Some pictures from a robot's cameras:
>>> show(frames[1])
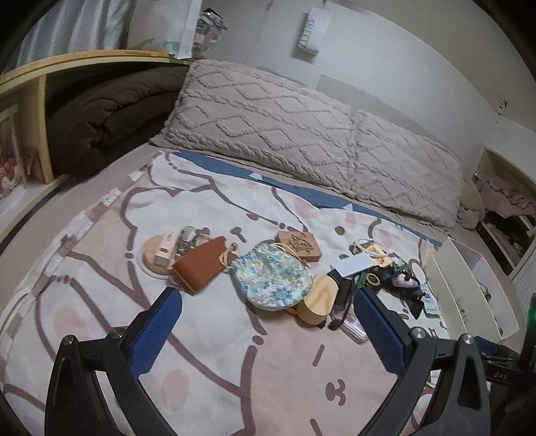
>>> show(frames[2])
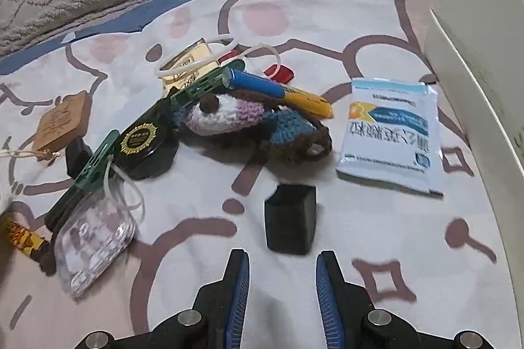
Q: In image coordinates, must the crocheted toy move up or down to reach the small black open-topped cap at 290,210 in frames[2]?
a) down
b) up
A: a) down
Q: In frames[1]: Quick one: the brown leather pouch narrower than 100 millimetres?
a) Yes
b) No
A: a) Yes
